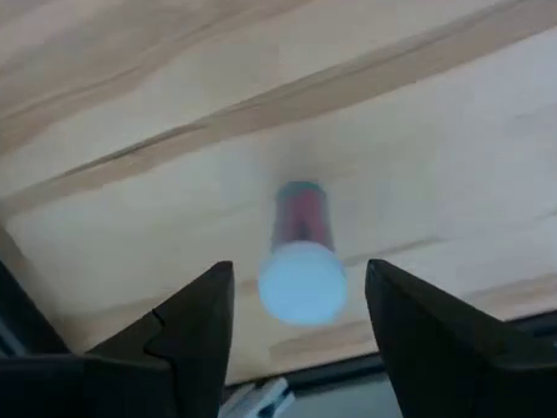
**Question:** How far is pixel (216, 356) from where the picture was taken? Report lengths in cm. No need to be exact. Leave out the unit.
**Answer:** 8

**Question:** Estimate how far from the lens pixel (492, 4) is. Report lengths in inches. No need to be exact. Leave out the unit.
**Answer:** 5

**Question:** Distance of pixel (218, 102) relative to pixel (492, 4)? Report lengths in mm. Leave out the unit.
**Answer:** 102

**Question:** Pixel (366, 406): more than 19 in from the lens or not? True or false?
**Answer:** False

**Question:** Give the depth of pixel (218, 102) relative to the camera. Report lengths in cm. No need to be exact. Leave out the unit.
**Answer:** 15

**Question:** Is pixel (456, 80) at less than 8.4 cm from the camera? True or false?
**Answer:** False

